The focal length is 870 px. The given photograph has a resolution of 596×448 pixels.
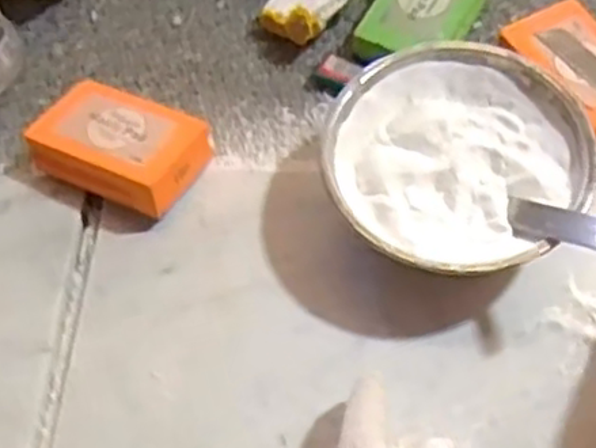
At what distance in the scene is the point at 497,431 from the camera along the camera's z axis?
443 mm

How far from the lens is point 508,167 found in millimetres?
480

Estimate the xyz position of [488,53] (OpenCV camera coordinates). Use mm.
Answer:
(111, -100, 504)

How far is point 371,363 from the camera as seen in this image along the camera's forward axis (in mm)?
464

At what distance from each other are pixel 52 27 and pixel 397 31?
0.24m

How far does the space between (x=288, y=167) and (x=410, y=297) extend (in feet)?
0.40

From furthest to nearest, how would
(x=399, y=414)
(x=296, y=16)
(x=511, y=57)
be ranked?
(x=296, y=16) → (x=511, y=57) → (x=399, y=414)

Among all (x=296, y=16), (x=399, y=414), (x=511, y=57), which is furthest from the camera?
(x=296, y=16)

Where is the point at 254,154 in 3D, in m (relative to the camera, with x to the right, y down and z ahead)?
(-0.027, -0.044, 0.552)

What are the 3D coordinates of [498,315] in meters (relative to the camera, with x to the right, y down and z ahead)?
(0.111, 0.050, 0.471)

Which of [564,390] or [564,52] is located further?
[564,52]

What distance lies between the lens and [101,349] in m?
0.48

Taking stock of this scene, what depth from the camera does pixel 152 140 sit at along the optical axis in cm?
51.3

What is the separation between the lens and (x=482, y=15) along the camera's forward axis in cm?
59.9

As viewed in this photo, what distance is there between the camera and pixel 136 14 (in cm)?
62.4

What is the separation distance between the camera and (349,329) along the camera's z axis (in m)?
0.47

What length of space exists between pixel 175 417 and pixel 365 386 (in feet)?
0.35

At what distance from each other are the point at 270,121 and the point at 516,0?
0.20 m

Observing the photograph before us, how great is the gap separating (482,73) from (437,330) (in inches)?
6.11

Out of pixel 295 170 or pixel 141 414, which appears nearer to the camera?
pixel 141 414

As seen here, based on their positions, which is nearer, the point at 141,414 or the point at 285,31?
the point at 141,414

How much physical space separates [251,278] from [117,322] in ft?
0.25

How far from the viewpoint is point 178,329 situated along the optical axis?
18.93 inches
